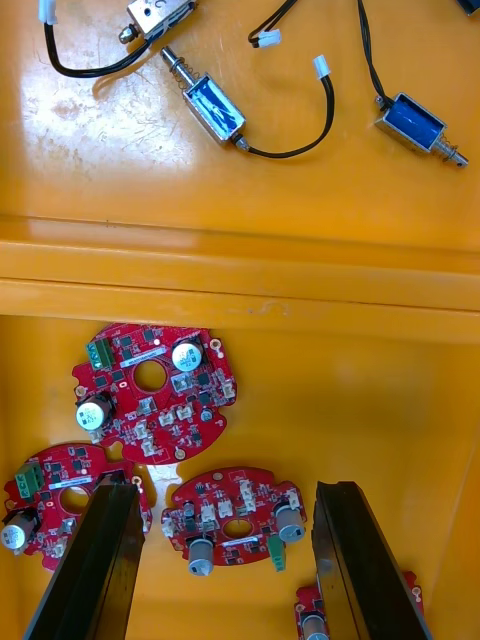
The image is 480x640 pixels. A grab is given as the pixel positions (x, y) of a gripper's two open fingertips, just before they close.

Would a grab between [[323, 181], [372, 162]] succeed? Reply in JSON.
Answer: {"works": false, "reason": "misses"}

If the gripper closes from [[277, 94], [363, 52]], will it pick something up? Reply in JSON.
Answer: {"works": true}

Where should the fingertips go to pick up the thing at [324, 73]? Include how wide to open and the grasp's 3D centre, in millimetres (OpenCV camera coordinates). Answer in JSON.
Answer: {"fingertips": [[299, 100], [351, 81]], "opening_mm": 27, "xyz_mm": [48, -110, 195]}

